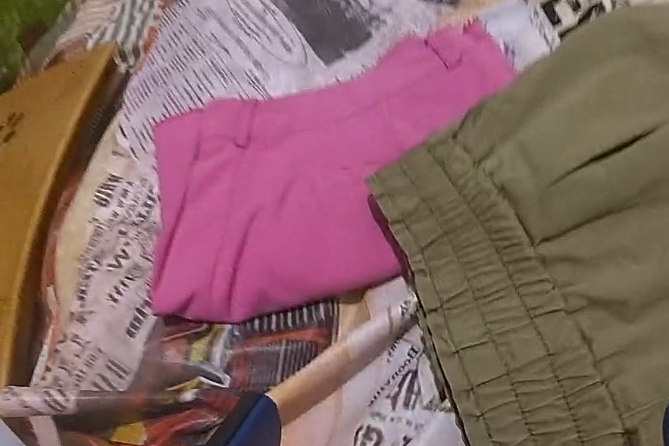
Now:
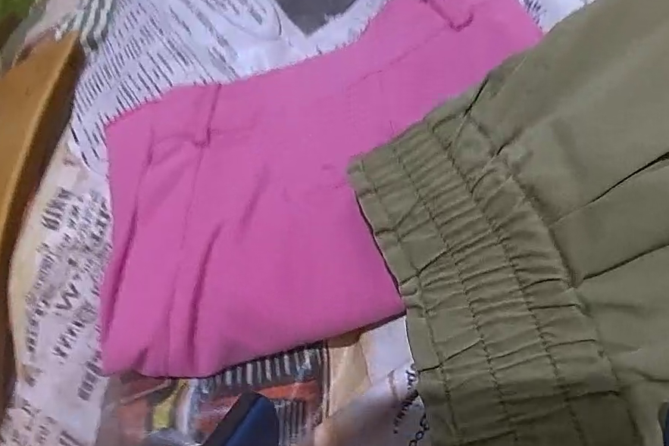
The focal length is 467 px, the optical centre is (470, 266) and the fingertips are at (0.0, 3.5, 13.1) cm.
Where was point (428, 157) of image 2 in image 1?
[426, 170]
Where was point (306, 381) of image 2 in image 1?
[319, 328]
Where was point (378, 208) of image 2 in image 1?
[391, 207]
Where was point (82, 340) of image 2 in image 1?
[132, 290]
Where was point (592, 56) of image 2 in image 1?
[546, 94]
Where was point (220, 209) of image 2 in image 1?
[257, 197]
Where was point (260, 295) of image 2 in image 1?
[289, 260]
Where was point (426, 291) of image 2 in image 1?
[429, 261]
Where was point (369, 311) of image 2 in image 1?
[376, 272]
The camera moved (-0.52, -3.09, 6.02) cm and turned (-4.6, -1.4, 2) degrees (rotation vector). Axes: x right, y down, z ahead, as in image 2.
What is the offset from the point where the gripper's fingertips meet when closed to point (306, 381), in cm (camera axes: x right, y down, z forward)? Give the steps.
Match in image 1: (319, 328)
Lens distortion: small
Without the rotation = (319, 328) rotated by (4.6, 1.4, -2) degrees = (334, 295)
Disparity in y = 295 - 381 = -86 px
Pixels from centre = 295 - 266 = 29 px
Depth = (focal length × move down - pixels from centre × move ahead) / disparity = (467 × (-3.09) - 29 × 6.02) / (-86) = (-1443.03 - 174.58) / (-86) = -1617.61 / (-86) = 18.8 cm
Right of the camera ≈ -7.1 cm
Down from the camera ≈ 5.0 cm
Offset = (right, down, depth) - fingertips = (-7.1, 5.0, 18.8) - (0.0, 3.5, 13.1) = (-7.1, 1.5, 5.7) cm
Between the fingers? no
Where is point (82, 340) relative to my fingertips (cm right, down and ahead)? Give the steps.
Match in image 1: (132, 290)
Lens distortion: too large to triangulate
Estimated depth ≈ 16.0 cm
Right of the camera ≈ -18.3 cm
Down from the camera ≈ 3.5 cm
Offset = (right, down, depth) - fingertips = (-18.3, 3.5, 16.0) - (0.0, 3.5, 13.1) = (-18.3, 0.0, 2.9) cm
Between the fingers? no
